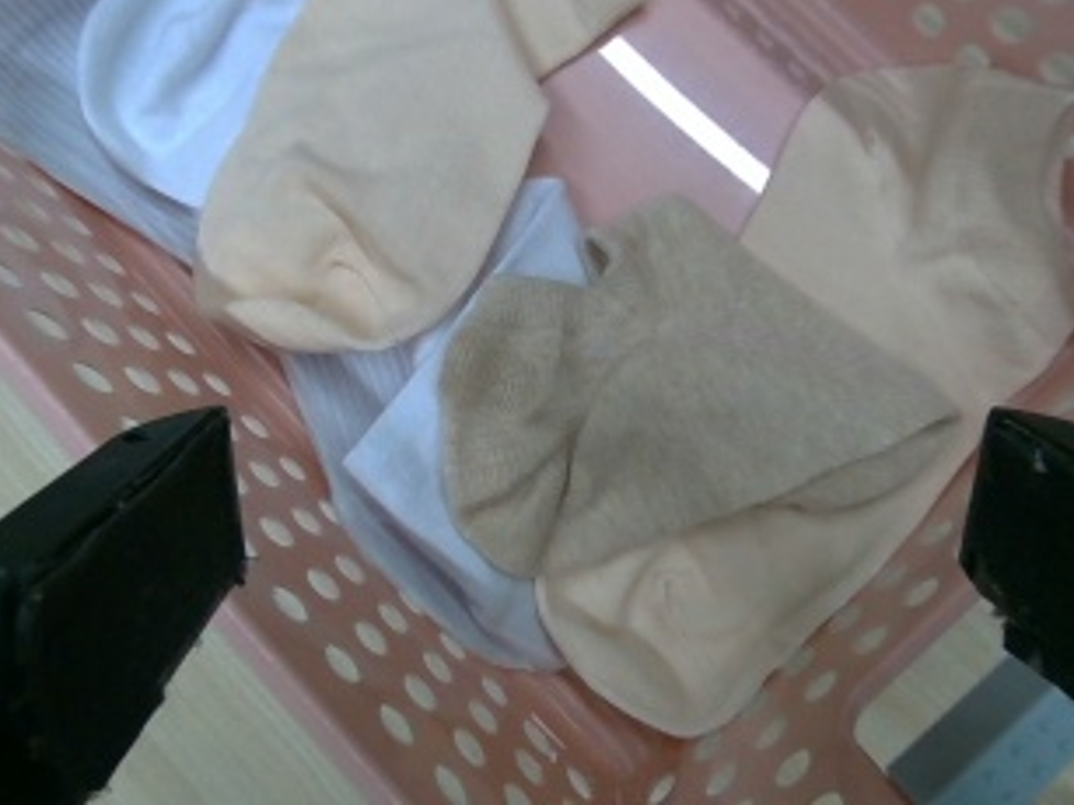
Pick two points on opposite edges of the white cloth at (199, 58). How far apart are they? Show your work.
Actual size ≈ 4.7 cm
Opposite edges: (97, 7), (256, 87)
Apparent size = √((256 - 97)² + (87 - 7)²) = 178 px
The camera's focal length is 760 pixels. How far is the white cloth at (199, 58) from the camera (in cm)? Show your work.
Depth = focal length × actual size / apparent size = 760 × 4.7 / 178 = 20.1 cm
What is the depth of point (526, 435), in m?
0.182
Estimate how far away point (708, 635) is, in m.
0.198
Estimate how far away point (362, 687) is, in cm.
14.3
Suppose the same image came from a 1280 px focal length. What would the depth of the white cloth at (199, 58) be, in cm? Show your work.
Depth = focal length × actual size / apparent size = 1280 × 4.7 / 178 = 33.8 cm
